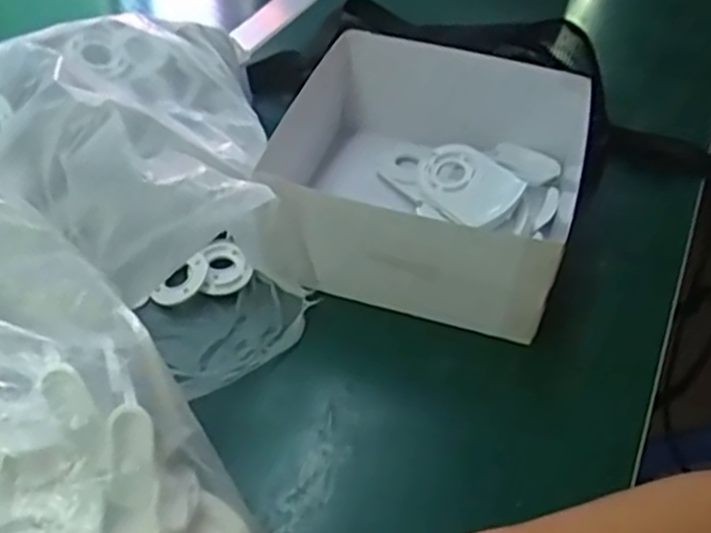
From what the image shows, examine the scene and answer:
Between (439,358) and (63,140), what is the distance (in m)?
0.276

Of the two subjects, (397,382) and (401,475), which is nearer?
(401,475)

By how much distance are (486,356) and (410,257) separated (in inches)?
3.51

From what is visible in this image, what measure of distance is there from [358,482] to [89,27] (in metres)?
0.394

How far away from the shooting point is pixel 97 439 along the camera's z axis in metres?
0.349

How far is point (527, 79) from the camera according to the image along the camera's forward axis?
1.966 ft

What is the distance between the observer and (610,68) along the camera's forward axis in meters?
0.789

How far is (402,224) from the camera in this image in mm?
460

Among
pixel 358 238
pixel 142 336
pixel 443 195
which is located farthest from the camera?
pixel 443 195

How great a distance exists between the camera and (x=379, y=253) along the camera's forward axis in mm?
484

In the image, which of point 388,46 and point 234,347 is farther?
point 388,46

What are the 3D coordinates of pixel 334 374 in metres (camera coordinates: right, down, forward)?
(-0.013, 0.070, 0.477)

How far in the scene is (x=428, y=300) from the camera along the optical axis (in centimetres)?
50.0

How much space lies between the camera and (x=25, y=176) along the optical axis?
1.531ft

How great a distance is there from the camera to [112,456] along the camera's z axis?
352 millimetres

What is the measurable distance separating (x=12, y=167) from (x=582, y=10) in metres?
0.754

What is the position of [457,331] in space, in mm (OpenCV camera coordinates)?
(70, 45, 509)

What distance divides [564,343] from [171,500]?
0.283m

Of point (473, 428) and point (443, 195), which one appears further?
point (443, 195)

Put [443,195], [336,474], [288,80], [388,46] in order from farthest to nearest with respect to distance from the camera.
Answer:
[288,80], [388,46], [443,195], [336,474]

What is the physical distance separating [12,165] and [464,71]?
1.150 ft

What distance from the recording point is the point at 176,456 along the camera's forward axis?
0.385 meters

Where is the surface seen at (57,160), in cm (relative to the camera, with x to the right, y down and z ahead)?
(-17.9, -6.4, 44.4)
